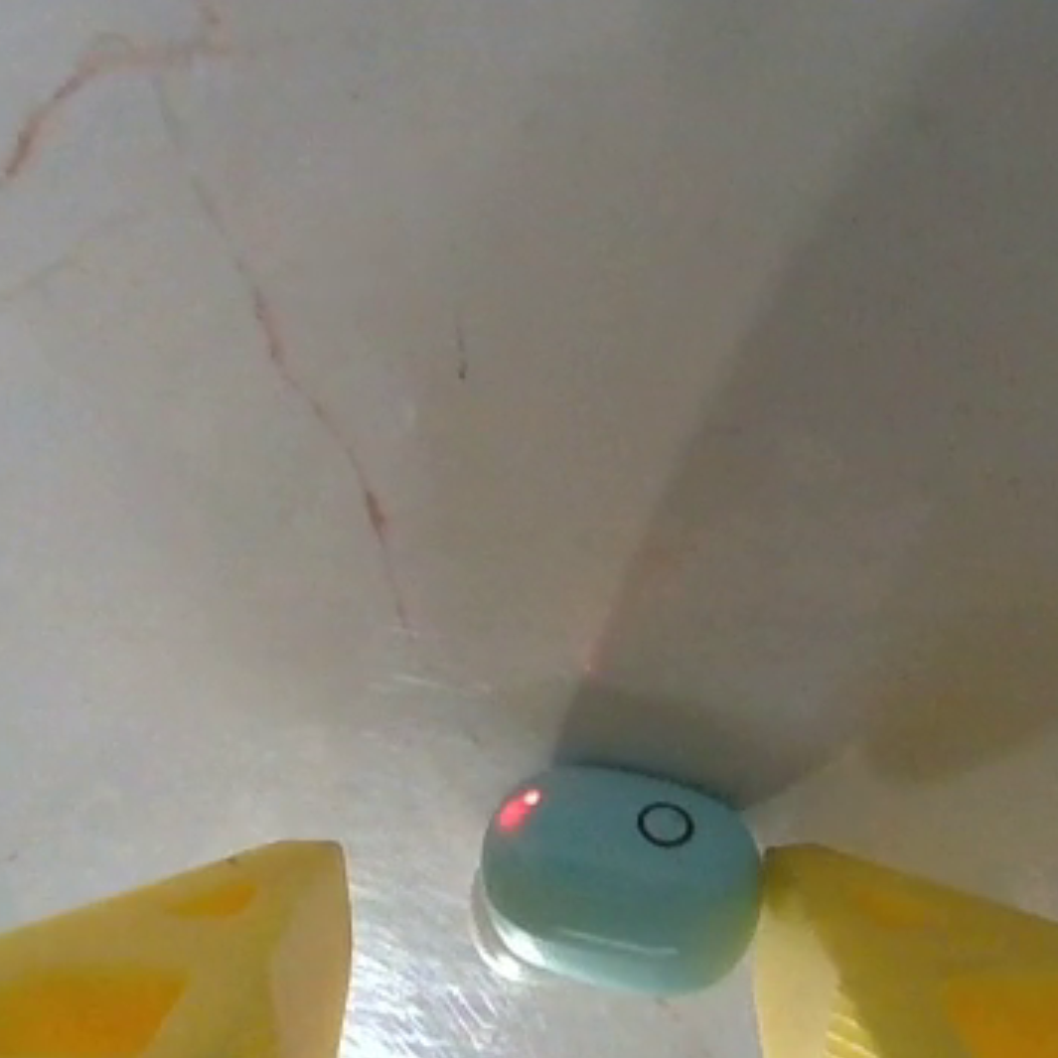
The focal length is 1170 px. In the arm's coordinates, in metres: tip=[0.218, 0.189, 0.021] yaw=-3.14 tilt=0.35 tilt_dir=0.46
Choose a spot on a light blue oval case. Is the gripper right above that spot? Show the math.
Light blue oval case: pixel (618, 880)
Where the gripper would land: (553, 899)
Offset right in the picture ≈ 0.005 m
Offset up in the picture ≈ 0.008 m
Picture right, in the arm's axes = (cos(yaw), sin(yaw)) = (cos(-3.14), sin(-3.14)) = (-1.000, -0.002)
Picture up, in the arm's axes = (-sin(yaw), cos(yaw)) = (0.002, -1.000)
Move = offset right × picture right + offset up × picture up = 0.005 × (-1.000, -0.002) + 0.008 × (0.002, -1.000) = (-0.005, -0.008) m
Goal = tip + move = (0.218, 0.189) + (-0.005, -0.008) = (0.213, 0.181) m
Length of the move = √((-0.005)² + (-0.008)²) = 0.009 m
Lined up (within 0.02 m)? 0.009 < 0.02, so yes
